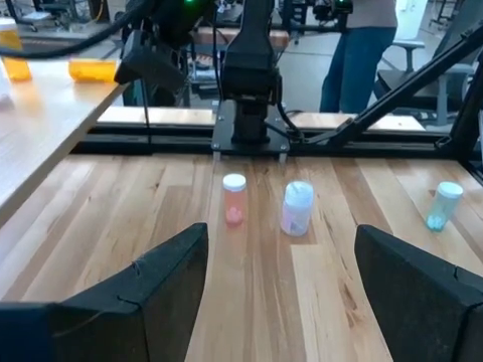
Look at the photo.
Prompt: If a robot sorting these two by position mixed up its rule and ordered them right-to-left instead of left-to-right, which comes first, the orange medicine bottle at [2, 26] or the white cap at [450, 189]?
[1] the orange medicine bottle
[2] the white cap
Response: 2

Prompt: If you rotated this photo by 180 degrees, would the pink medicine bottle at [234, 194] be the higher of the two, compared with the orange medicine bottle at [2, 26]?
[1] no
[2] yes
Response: 2

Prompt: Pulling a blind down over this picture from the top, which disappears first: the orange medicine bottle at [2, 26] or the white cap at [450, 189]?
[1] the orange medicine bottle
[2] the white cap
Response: 1

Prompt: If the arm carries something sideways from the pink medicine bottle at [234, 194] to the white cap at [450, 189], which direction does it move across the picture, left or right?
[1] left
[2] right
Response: 2

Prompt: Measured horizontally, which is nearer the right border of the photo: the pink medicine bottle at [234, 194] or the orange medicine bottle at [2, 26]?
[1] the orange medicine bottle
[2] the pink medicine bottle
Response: 2

